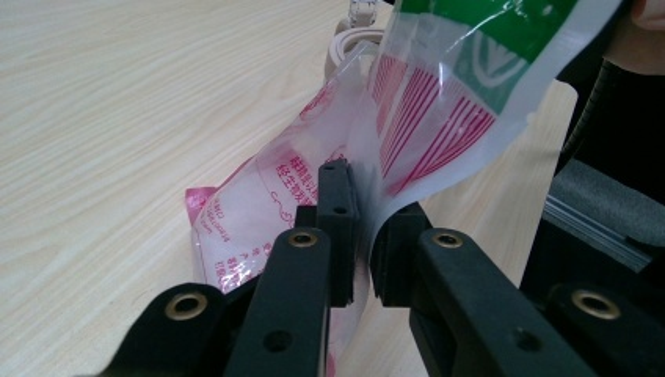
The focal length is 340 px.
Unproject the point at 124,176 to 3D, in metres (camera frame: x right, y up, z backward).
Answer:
(-0.141, 0.008, -0.232)

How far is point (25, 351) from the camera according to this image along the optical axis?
0.160 m

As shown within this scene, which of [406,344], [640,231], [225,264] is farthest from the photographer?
[640,231]

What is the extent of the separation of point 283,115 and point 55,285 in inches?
7.80

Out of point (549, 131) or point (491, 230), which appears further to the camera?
point (549, 131)

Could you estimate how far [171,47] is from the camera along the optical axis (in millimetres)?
340

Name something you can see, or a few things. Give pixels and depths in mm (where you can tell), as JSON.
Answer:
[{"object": "clear ring", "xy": [356, 35]}, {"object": "bag", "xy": [439, 102], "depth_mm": 73}]

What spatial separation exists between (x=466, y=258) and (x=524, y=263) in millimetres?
213

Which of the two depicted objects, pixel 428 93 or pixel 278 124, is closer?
pixel 428 93

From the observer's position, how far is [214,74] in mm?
323

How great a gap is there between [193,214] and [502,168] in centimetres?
26.3

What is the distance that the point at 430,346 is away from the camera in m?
0.067

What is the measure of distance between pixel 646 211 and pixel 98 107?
67.07 inches

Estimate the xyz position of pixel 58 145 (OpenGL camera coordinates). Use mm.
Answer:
(-193, 30, -239)

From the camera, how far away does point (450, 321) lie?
2.25 inches

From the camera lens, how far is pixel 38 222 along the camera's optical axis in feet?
0.659

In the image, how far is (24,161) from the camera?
0.742 ft

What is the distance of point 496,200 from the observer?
11.00 inches
